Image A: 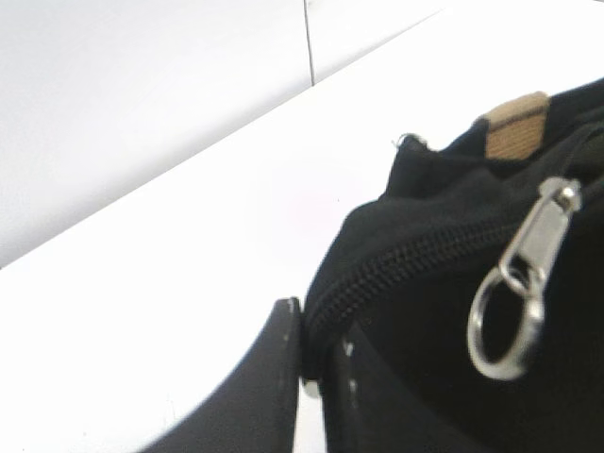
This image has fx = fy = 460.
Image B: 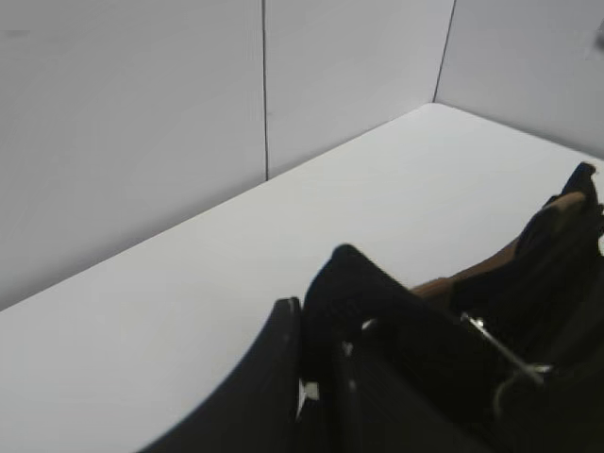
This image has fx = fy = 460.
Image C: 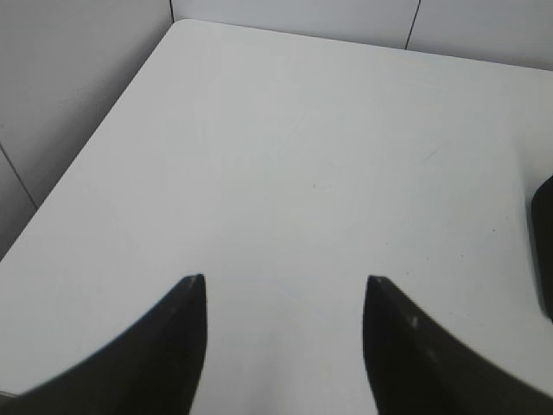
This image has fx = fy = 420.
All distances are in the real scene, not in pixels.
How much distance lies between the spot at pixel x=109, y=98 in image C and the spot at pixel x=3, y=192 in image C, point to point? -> ~188 millimetres
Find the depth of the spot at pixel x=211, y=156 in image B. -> The spot at pixel x=211, y=156 in image B sits about 497 millimetres away.
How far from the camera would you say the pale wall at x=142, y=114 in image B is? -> It's roughly 417 millimetres from the lens.
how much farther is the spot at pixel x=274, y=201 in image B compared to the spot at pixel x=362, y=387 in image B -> The spot at pixel x=274, y=201 in image B is farther by 424 millimetres.
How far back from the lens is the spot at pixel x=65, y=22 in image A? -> Roughly 353 millimetres from the viewpoint.
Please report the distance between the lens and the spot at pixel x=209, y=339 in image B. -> Somewhere near 346 millimetres.
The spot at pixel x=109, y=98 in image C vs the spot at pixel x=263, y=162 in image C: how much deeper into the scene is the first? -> Estimated 83 millimetres.
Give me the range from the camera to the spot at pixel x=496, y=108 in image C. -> The camera is 564 millimetres from the spot at pixel x=496, y=108 in image C.
